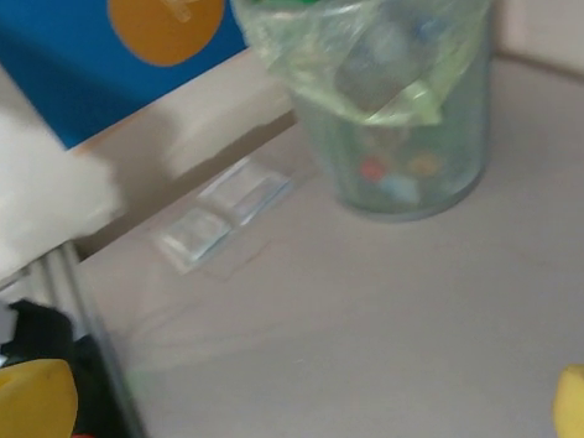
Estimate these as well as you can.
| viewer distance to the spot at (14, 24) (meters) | 0.586 |
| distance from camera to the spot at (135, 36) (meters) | 0.663 |
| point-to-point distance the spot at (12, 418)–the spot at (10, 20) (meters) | 0.640 |
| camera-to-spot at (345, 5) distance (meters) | 0.373 |
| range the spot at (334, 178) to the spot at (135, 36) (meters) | 0.339 |
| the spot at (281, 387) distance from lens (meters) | 0.479 |
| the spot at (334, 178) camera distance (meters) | 0.592 |
